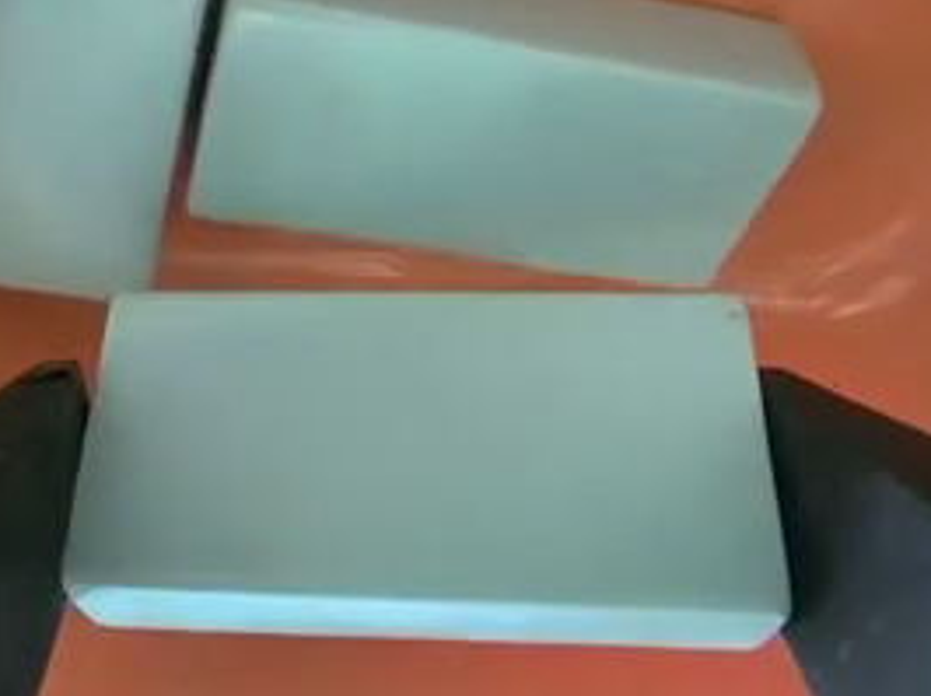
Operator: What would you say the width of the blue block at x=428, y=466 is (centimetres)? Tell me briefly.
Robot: Somewhere near 3.0 cm.
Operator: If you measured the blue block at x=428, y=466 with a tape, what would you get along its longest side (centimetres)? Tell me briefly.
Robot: Roughly 5.9 cm.
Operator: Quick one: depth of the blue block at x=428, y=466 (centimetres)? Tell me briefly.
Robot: Roughly 9.7 cm.
